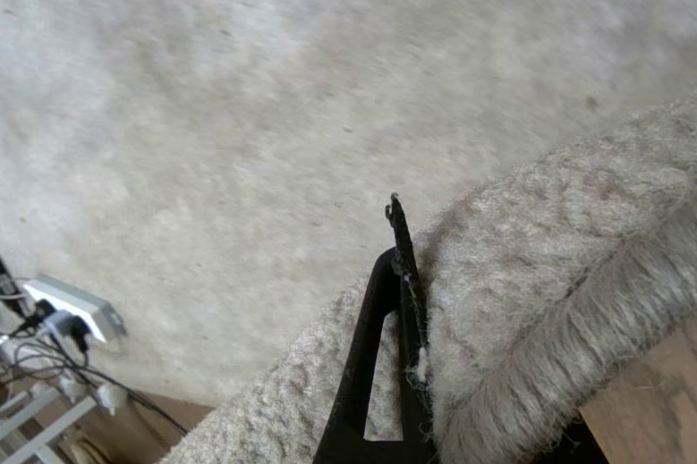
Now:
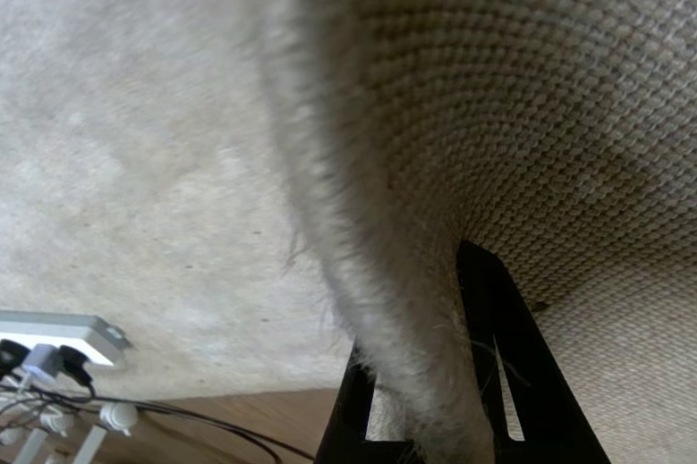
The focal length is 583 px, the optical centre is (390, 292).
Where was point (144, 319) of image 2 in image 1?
[135, 313]
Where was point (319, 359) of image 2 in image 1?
[239, 385]
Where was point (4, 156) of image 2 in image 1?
[69, 167]
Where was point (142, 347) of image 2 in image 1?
[133, 338]
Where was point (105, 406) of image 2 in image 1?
[104, 384]
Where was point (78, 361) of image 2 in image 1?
[82, 331]
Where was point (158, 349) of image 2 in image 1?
[143, 342]
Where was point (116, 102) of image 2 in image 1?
[128, 152]
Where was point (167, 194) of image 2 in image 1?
[151, 221]
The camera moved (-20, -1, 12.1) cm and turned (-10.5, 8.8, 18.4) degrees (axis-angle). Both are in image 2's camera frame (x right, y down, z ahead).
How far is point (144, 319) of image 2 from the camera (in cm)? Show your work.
Match in image 1: (135, 313)
Lens distortion: small
With the camera's turn undone = (135, 313) rotated by (10.5, -8.8, -18.4) degrees = (26, 306)
Disparity in x = 26 - 144 = -118 px
Pixels from centre = 26 - 390 = -364 px
Depth = (focal length × move right - pixels from centre × move ahead) / disparity = (583 × (-20) - (-364) × 12.1) / (-118) = (-11660 - (-4404.4)) / (-118) = -7255.6 / (-118) = 61.5 cm
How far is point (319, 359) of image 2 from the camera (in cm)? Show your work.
Match in image 1: (239, 385)
Lens distortion: small
With the camera's turn undone = (239, 385) rotated by (10.5, -8.8, -18.4) degrees = (166, 339)
Disparity in x = 166 - 319 = -153 px
Pixels from centre = 166 - 390 = -224 px
Depth = (focal length × move right - pixels from centre × move ahead) / disparity = (583 × (-20) - (-224) × 12.1) / (-153) = (-11660 - (-2710.4)) / (-153) = -8949.6 / (-153) = 58.5 cm
